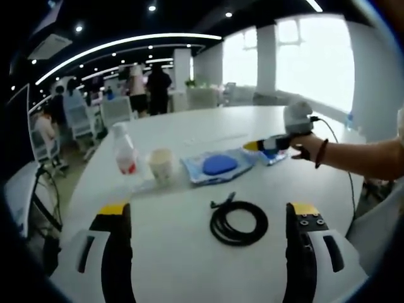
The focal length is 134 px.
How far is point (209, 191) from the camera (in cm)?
31.0
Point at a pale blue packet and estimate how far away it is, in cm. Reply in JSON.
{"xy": [193, 169], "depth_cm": 36.1}
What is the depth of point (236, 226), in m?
0.222
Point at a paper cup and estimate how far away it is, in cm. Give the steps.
Pixel: (161, 164)
Edges: (149, 165), (171, 165)
Apparent size = 171 - 149 = 22 px
Physical size ~ 5.0 cm
Depth = focal length * physical size / apparent size = 134 * 5.0 / 22 = 30.5 cm
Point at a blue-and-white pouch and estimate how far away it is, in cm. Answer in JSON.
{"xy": [275, 157], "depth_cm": 41.5}
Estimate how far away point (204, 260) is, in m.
0.162
